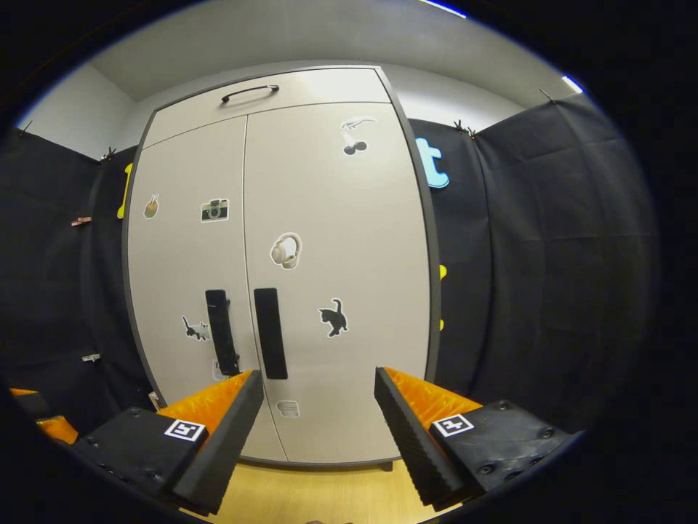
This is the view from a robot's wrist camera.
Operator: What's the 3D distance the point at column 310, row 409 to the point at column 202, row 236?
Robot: 35.5 cm
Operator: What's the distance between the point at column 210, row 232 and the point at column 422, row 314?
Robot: 33.4 cm
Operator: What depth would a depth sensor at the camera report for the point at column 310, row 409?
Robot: 30.2 cm
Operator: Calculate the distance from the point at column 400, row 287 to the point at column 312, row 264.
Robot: 12.3 cm
